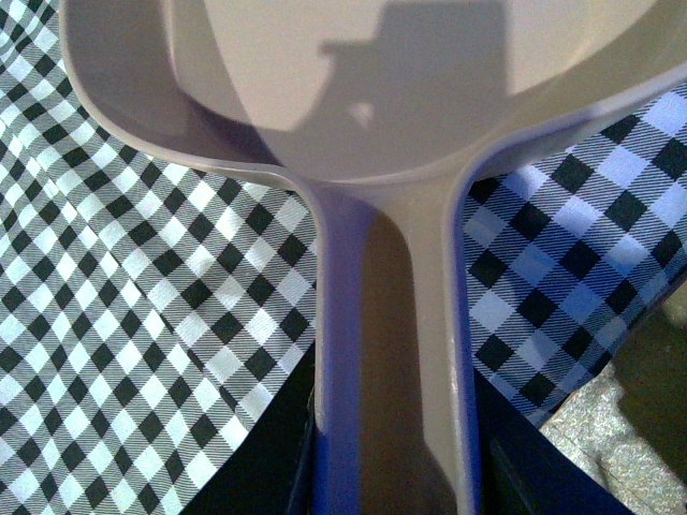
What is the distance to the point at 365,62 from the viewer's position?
0.525ft

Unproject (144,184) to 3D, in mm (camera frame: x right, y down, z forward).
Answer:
(-92, -37, 198)

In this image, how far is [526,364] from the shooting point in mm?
144

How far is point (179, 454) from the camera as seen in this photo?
0.571 feet

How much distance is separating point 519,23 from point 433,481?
5.85 inches

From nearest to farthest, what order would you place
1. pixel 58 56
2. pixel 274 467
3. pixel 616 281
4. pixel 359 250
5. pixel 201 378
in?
pixel 274 467, pixel 359 250, pixel 616 281, pixel 201 378, pixel 58 56

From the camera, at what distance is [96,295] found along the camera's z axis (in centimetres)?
20.1

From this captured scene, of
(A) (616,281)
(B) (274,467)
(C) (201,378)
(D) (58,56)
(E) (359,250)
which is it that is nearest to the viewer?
(B) (274,467)

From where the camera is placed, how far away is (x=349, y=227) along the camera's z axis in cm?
9.8

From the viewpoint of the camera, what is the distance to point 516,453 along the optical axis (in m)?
0.071

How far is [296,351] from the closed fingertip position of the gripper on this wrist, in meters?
0.067

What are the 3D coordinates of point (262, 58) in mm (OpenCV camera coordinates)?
(-33, -83, 172)

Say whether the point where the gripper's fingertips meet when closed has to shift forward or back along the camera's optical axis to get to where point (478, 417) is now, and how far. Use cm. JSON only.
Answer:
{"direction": "back", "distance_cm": 2.0}

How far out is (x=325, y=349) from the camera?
7.9 cm

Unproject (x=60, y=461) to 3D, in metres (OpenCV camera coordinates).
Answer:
(-0.131, 0.092, 0.196)

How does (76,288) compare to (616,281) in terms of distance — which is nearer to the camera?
(616,281)

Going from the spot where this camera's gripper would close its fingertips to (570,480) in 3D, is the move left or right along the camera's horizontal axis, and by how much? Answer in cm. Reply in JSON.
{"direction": "right", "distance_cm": 2.6}

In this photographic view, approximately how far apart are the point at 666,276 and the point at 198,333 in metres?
0.171

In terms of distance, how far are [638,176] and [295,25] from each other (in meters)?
0.137

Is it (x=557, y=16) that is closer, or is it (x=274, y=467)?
(x=274, y=467)

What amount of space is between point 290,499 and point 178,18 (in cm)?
19.6

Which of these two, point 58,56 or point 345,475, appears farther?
point 58,56

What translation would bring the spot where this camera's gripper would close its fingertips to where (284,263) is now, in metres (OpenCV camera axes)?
(-0.032, -0.021, 0.067)

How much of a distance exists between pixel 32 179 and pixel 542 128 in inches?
10.04

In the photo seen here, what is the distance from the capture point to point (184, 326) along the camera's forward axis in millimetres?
173

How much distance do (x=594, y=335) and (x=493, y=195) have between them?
5.8cm

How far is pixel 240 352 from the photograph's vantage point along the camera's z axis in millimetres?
167
